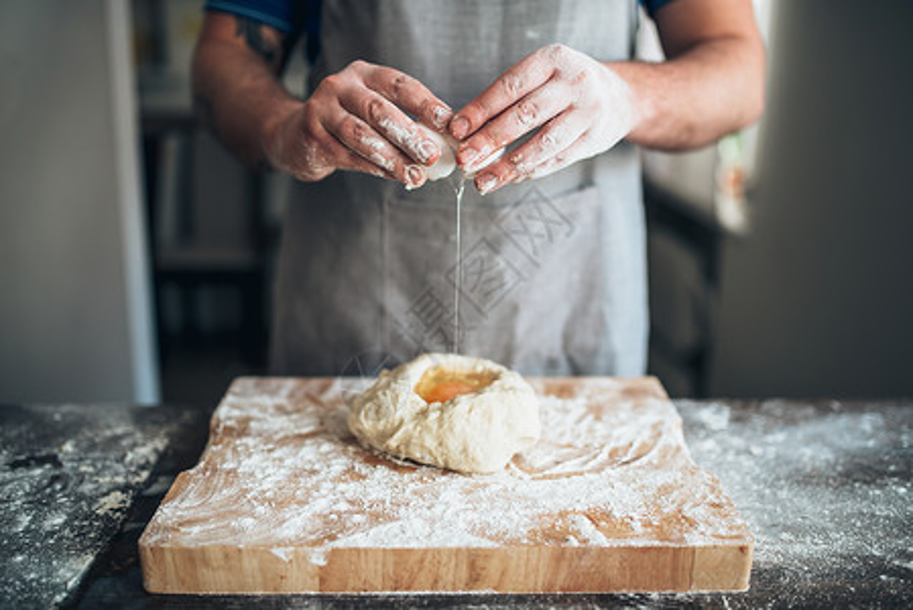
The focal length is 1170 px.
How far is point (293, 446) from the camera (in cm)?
97.1
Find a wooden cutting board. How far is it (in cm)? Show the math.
Position in the image: (446, 519)
Opposite edges: (159, 507), (726, 501)
Apparent size = sqrt((726 - 159)**2 + (507 - 501)**2) = 567 px
True size ~ 42.0 cm
Depth = focal length * true size / apparent size = 1170 * 42.0 / 567 = 86.7 cm
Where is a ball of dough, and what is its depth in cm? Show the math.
Position in the image: (448, 413)
Opposite edges: (352, 409), (537, 417)
Apparent size = sqrt((537 - 352)**2 + (417 - 409)**2) = 185 px
True size ~ 15.0 cm
Depth = focal length * true size / apparent size = 1170 * 15.0 / 185 = 94.9 cm
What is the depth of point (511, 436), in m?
0.931
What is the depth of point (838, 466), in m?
0.993
